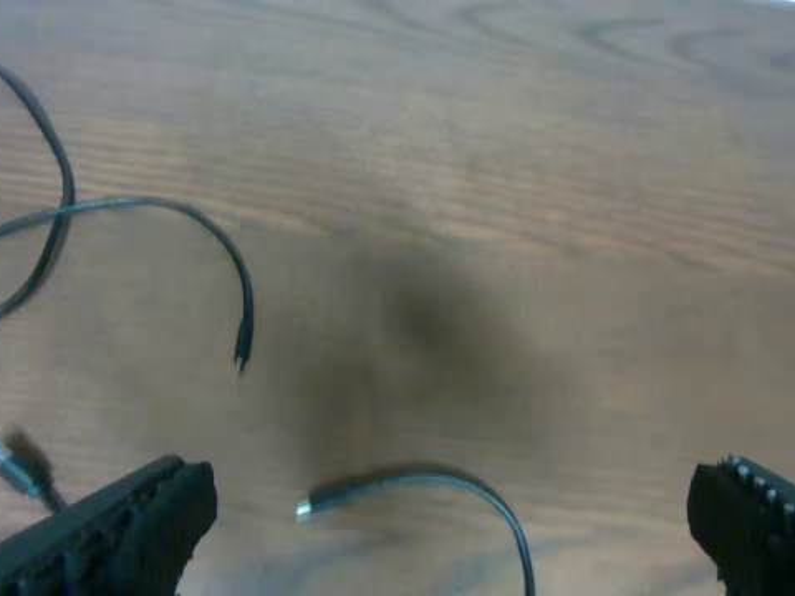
**Does the small plug at x=307, y=507 lie on the left-hand or right-hand side of the gripper?
A: right
B: left**
B

**How far ahead of the fingertips, along the gripper's axis, is the small plug at x=307, y=507?
A: 3.1 inches
B: 1.9 inches
C: 5.2 inches**
C

